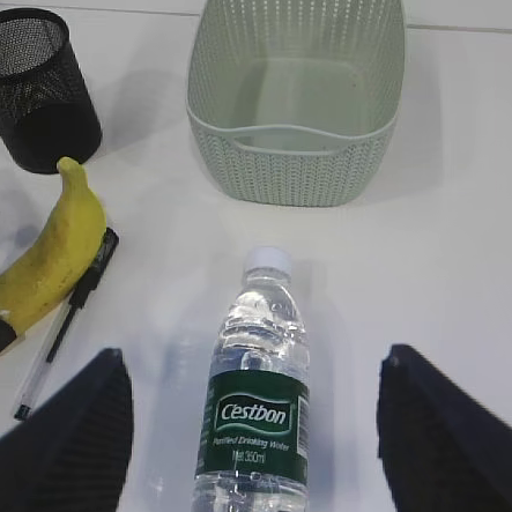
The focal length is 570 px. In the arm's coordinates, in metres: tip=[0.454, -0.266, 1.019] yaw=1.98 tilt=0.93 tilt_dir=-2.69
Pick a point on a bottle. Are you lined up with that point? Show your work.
Bottle: pixel (250, 497)
Going straight down, the gripper lands at: (265, 475)
Error right in the image: about -0.008 m
Error up in the image: about -0.009 m
Image right, in the arm's axes = (cos(yaw), sin(yaw)) = (cos(1.98), sin(1.98)) = (-0.398, 0.917)
Image up, in the arm's axes = (-sin(yaw), cos(yaw)) = (-0.917, -0.398)
Move = error right * image right + error up * image up = -0.008 * (-0.398, 0.917) + (-0.009) * (-0.917, -0.398) = (0.011, -0.004) m
New position = tip + move = (0.454, -0.266) + (0.011, -0.004) = (0.465, -0.270) m
Distance to move = sqrt(0.011^2 + (-0.004)^2) = 0.012 m
Lined up (within 0.02 m)? 0.012 < 0.02, so yes
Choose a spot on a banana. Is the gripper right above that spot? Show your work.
Banana: pixel (44, 274)
Going straight down, the gripper lands at: (265, 475)
Error right in the image: about -0.146 m
Error up in the image: about 0.132 m
Image right, in the arm's axes = (cos(yaw), sin(yaw)) = (cos(1.98), sin(1.98)) = (-0.398, 0.917)
Image up, in the arm's axes = (-sin(yaw), cos(yaw)) = (-0.917, -0.398)
Move = error right * image right + error up * image up = -0.146 * (-0.398, 0.917) + 0.132 * (-0.917, -0.398) = (-0.063, -0.186) m
New position = tip + move = (0.454, -0.266) + (-0.063, -0.186) = (0.391, -0.452) m
Distance to move = sqrt((-0.063)^2 + (-0.186)^2) = 0.196 m
Lined up (within 0.02 m)? 0.196 >= 0.02, so no
